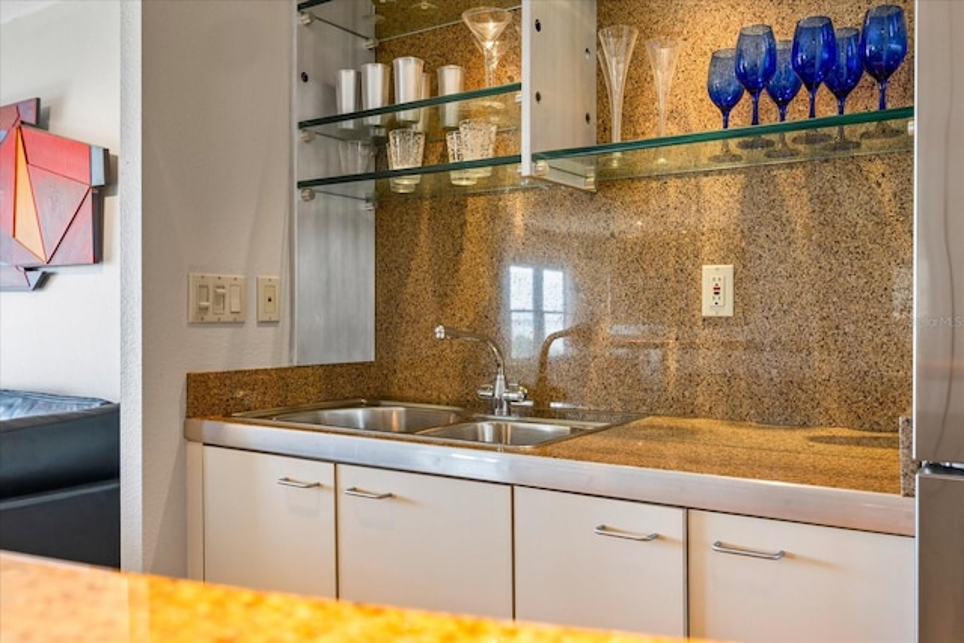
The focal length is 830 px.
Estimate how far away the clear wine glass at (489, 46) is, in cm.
214.1
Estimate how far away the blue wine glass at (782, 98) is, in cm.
172.7
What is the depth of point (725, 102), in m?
1.790
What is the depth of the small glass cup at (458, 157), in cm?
213.5
